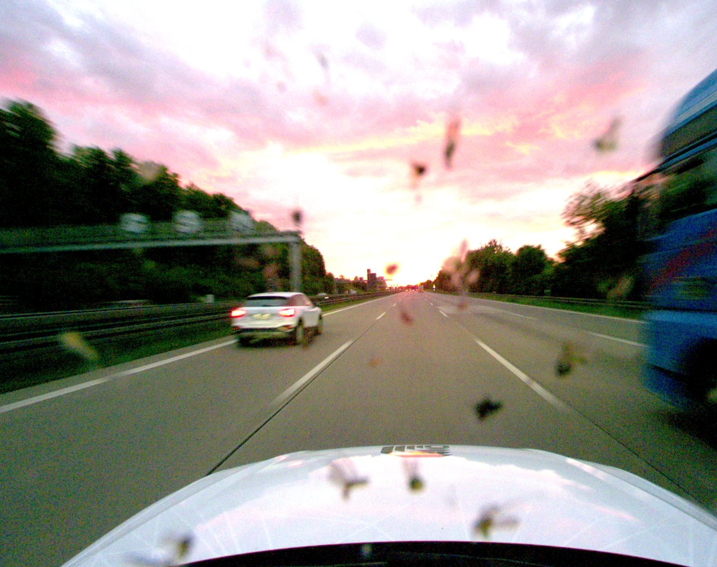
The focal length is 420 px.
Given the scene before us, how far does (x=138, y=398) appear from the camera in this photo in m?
6.41

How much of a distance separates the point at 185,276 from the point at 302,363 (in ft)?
218

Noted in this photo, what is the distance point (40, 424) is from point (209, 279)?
7384 centimetres

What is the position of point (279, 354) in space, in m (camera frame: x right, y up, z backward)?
(-1.78, -1.65, -10.17)

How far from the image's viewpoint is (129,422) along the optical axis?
208 inches

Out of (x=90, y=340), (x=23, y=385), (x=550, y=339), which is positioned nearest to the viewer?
(x=23, y=385)

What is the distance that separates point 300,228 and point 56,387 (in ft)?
82.4

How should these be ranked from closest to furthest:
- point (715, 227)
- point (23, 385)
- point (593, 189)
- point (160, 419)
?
point (715, 227) < point (160, 419) < point (23, 385) < point (593, 189)

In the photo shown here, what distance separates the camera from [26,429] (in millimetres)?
5215

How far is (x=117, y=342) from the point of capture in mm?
11371

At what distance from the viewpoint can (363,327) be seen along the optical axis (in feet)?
55.6

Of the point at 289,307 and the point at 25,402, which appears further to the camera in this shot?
the point at 289,307

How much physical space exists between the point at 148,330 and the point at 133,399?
6.04 metres

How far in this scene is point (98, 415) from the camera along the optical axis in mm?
5643

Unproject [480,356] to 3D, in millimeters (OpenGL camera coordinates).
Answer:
(2725, -1578, -8957)

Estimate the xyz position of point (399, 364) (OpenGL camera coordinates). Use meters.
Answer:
(0.87, -1.61, -8.46)

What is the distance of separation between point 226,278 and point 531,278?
55.0 m

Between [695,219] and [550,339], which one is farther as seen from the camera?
[550,339]

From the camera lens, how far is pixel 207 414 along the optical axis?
542 cm

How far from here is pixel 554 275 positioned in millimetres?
39709

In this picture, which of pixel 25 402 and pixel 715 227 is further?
pixel 25 402

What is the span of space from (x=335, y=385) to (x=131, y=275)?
180 feet

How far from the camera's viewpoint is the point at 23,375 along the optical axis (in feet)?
27.7
